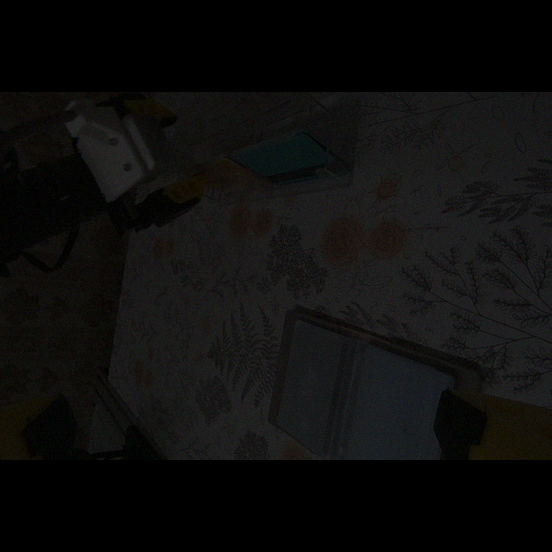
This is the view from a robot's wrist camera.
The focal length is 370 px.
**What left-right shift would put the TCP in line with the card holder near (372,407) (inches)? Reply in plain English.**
3.2in right, roughly.

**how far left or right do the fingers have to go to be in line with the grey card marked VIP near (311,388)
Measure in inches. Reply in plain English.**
Best guess: 1.9in right.

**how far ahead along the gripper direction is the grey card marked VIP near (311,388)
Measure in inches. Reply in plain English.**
Around 6.2in to go.

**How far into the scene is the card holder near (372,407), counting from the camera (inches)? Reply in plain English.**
About 9.8in from the camera.

